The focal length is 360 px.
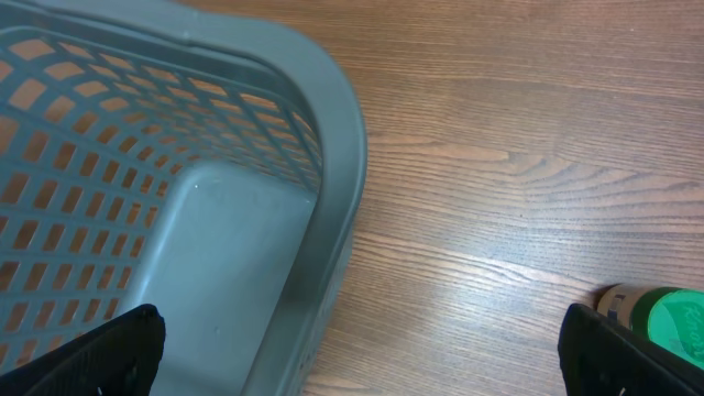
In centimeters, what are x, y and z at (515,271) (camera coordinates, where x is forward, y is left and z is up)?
(38.0, -17.3, -7.7)

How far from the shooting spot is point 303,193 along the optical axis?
1.380 ft

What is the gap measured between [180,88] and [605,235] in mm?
417

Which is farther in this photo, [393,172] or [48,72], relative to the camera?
[393,172]

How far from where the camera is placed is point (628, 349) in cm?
7.1

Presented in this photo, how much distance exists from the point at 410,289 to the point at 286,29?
308 millimetres

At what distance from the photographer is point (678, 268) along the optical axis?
354 mm

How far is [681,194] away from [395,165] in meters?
0.298

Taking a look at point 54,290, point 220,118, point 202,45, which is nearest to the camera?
point 202,45

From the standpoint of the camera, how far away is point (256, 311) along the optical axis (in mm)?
409

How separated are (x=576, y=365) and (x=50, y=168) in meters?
0.386

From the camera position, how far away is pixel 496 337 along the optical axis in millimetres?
371

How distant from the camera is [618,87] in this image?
0.397 metres

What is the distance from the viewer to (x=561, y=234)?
0.378 metres

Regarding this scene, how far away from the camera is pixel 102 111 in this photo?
31.4 cm

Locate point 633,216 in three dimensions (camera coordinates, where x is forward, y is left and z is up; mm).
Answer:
(370, -293, -18)

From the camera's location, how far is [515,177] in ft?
1.306

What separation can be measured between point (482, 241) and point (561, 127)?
0.158 metres

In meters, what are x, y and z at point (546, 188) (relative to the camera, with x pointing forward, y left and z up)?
(0.390, -0.212, 0.012)

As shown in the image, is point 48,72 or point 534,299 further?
point 534,299

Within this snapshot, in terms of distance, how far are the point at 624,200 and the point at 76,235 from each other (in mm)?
554

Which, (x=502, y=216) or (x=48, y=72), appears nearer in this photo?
(x=48, y=72)

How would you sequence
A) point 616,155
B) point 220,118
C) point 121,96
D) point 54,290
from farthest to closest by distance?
point 616,155
point 54,290
point 121,96
point 220,118
